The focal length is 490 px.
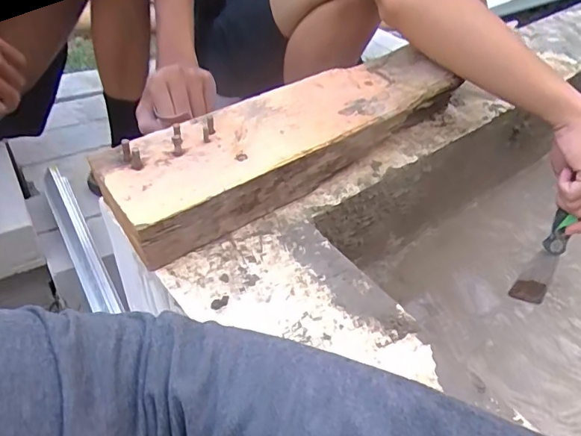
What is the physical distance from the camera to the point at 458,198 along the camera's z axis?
2.847 ft

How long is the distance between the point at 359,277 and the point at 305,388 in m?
0.29

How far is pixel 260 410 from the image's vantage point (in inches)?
7.86

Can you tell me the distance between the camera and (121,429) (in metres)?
0.20

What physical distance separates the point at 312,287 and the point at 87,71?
1.34 meters

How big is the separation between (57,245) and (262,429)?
0.88m

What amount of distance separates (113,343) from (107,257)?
75.2cm

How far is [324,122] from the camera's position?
58.2cm

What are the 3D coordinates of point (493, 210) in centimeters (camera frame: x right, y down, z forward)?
(37.8, -1.5, 91.7)

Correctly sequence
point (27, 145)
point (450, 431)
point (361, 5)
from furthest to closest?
point (27, 145), point (361, 5), point (450, 431)

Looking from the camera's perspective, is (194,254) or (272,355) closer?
(272,355)

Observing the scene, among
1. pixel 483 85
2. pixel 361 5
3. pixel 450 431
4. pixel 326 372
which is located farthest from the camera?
pixel 361 5

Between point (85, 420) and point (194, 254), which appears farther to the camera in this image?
point (194, 254)

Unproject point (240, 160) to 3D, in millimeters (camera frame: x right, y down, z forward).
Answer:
(-54, -62, 525)

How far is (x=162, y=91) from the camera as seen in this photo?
0.68m

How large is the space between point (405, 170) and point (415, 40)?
0.21m

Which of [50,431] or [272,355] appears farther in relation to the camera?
[272,355]

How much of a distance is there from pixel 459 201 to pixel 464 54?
0.28 m

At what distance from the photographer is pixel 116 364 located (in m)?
0.22

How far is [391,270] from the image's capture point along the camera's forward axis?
795 millimetres

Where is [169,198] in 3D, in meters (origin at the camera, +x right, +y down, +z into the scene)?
(-0.115, -0.018, 0.467)

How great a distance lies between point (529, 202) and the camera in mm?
958

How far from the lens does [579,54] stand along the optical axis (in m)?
0.95
